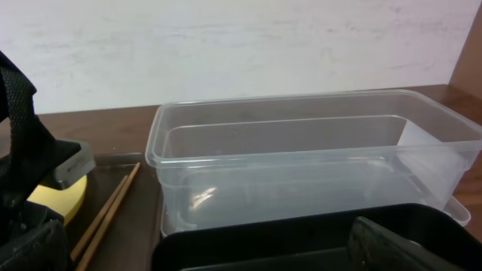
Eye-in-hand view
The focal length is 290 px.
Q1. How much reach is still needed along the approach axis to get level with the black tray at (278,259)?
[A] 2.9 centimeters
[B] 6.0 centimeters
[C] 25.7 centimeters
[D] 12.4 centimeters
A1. [D] 12.4 centimeters

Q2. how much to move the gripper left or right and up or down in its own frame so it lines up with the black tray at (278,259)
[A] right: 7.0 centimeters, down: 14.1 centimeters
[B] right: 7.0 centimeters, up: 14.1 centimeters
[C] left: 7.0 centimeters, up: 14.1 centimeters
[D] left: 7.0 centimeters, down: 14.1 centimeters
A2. [A] right: 7.0 centimeters, down: 14.1 centimeters

